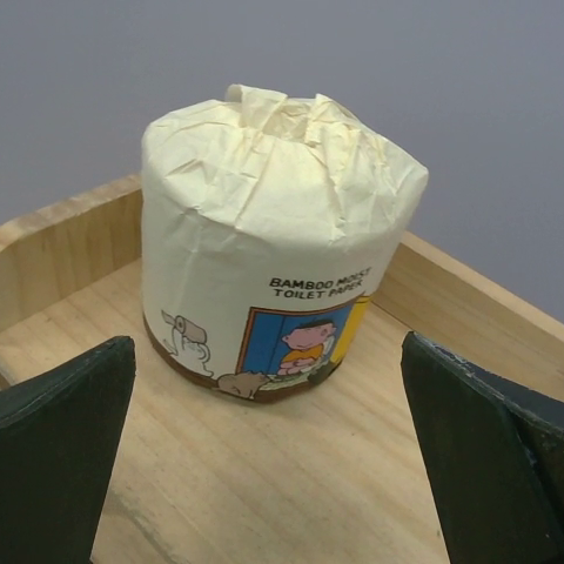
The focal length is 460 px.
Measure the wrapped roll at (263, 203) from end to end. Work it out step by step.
Real size ≈ 13.9 cm
Endpoints: (184, 369), (316, 95)
Size in the image = √((316 - 184)² + (369 - 95)²) = 304 px
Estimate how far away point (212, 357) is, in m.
0.208
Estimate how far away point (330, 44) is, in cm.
34.0
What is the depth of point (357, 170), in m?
0.165
